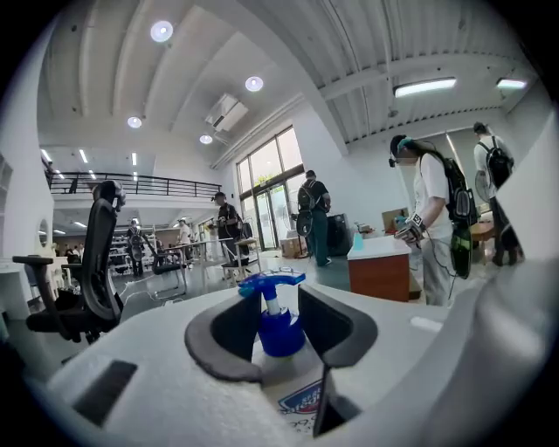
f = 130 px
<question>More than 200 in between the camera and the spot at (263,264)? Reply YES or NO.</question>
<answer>NO</answer>
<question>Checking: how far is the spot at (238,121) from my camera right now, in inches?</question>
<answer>185.8 in</answer>
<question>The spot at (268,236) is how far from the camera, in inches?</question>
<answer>203.5 in</answer>
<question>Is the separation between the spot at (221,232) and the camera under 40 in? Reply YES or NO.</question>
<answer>NO</answer>
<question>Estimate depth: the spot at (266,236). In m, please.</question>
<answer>5.243 m</answer>
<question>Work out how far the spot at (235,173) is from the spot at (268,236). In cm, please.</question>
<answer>362.2 cm</answer>
